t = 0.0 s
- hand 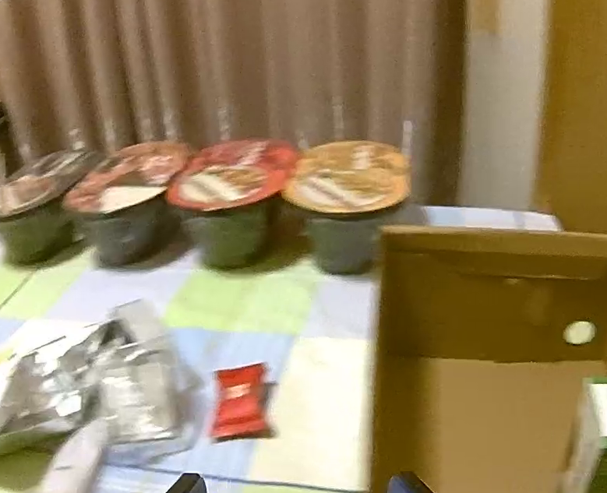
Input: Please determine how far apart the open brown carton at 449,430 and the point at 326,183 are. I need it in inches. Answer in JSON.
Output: {"answer_in": 11.8}
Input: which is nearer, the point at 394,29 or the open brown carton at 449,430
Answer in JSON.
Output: {"answer": "open brown carton at 449,430"}
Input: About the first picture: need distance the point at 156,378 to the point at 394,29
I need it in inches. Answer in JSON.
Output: {"answer_in": 48.3}
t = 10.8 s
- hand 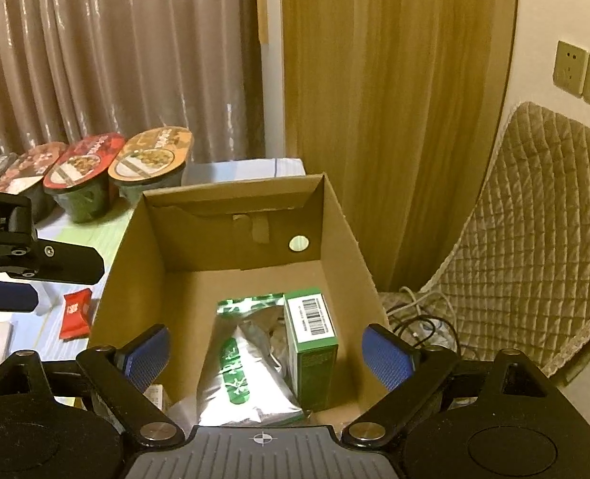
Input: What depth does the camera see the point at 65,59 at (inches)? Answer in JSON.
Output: {"answer_in": 43.2}
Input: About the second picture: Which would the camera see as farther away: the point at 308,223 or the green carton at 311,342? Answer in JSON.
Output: {"answer": "point at 308,223"}
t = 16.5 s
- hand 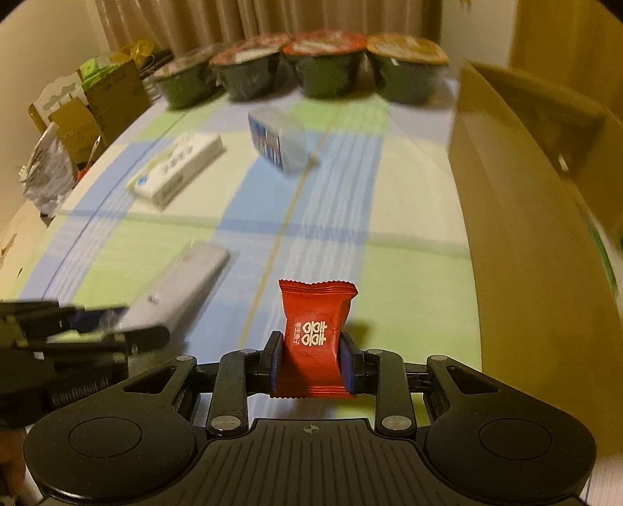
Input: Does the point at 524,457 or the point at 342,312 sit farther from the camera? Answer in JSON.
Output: {"answer": "point at 342,312"}
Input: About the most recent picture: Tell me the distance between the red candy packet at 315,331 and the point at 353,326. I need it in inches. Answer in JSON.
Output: {"answer_in": 3.0}
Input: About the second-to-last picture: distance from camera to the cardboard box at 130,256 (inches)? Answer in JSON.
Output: {"answer_in": 12.7}
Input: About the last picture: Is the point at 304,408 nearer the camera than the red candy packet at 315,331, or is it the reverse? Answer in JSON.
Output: {"answer": "red candy packet at 315,331"}
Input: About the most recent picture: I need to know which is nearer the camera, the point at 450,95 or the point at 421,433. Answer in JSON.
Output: {"answer": "point at 421,433"}
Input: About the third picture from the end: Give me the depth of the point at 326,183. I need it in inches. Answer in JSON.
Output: {"answer_in": 24.6}
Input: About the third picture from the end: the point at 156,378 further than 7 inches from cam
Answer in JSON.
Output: {"answer": true}
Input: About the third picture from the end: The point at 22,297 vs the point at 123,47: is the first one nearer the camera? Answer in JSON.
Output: {"answer": true}
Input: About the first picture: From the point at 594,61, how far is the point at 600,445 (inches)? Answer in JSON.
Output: {"answer_in": 21.0}
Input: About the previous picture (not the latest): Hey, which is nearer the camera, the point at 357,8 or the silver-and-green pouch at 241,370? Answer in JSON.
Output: {"answer": "silver-and-green pouch at 241,370"}
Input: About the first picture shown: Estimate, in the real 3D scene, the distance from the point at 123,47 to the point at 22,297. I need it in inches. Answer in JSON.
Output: {"answer_in": 41.3}
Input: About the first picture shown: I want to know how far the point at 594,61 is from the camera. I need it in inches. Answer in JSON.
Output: {"answer_in": 24.9}
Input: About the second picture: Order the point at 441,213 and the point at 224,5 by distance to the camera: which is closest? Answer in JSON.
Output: {"answer": "point at 441,213"}
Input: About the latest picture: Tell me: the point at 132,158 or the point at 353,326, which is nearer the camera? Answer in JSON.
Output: {"answer": "point at 353,326"}
